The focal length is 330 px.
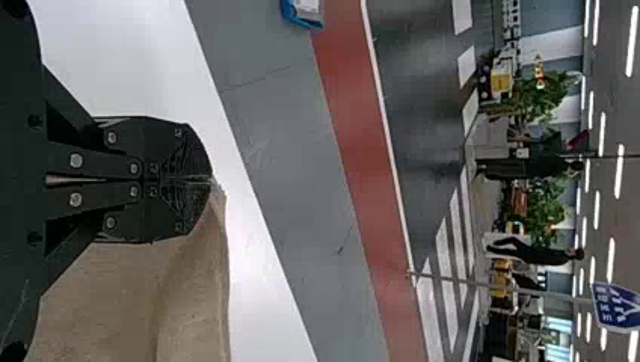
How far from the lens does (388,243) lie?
119.32 inches

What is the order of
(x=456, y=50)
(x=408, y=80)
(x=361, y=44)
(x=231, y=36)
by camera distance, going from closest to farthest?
(x=231, y=36), (x=361, y=44), (x=408, y=80), (x=456, y=50)

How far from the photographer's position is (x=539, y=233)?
351.03 inches

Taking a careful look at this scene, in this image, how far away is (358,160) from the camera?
2536 millimetres

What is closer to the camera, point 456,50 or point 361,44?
point 361,44

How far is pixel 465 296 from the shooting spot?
243.01 inches

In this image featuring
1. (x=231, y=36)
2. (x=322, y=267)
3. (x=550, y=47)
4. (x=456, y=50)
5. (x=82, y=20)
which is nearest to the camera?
(x=82, y=20)

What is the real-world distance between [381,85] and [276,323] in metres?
2.675

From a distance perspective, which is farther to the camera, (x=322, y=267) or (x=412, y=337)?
(x=412, y=337)

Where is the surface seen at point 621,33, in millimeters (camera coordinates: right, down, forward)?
(6464, -3135, 6976)

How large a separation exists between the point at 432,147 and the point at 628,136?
16.221 feet

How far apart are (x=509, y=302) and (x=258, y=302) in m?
9.083

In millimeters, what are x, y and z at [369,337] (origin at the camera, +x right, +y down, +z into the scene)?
(400, 1291, 2664)

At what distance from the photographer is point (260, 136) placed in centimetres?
164.3

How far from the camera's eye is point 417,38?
3.823 m

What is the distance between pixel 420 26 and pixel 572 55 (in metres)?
11.244

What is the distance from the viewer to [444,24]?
16.304 ft

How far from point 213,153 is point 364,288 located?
2395mm

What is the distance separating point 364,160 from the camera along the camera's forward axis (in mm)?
2621

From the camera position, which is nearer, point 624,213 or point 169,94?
point 169,94

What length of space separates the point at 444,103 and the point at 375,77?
2.571 metres

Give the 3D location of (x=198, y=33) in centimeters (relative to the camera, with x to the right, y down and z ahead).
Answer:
(-50.5, -60.5, 134.8)

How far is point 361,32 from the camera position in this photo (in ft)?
8.556
